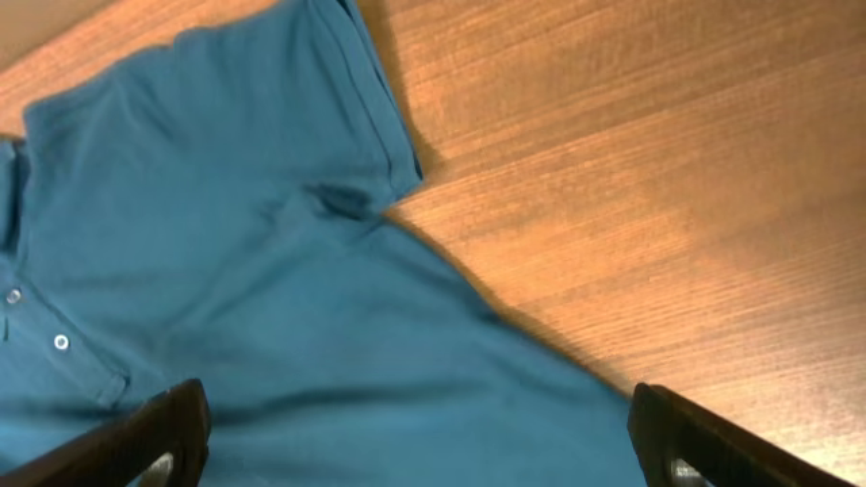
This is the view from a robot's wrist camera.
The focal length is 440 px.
To be level with the sleeve at x=257, y=100, the gripper must still advance 26.8cm.
In the eye-in-hand camera, the up/down gap between the gripper's aim and the sleeve at x=257, y=100 is 3.2cm up.
The Euclidean distance from the gripper fingertips to the shirt at x=209, y=263 is 29.8cm.
To be in line with the sleeve at x=257, y=100, the fingertips should slide 13.0cm to the left.
